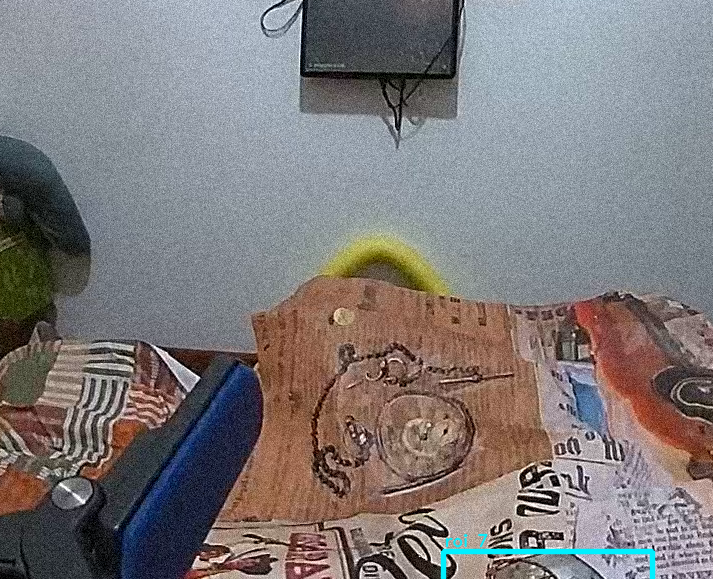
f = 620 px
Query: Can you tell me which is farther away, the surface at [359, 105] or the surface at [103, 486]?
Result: The surface at [359, 105]
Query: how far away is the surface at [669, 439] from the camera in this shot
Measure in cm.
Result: 74 cm
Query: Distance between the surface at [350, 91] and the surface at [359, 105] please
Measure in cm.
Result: 4 cm
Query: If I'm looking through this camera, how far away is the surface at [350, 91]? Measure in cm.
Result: 154 cm
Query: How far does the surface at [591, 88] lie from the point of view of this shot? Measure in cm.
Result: 146 cm
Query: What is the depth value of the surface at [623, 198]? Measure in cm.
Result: 156 cm
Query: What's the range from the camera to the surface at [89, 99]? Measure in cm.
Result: 161 cm
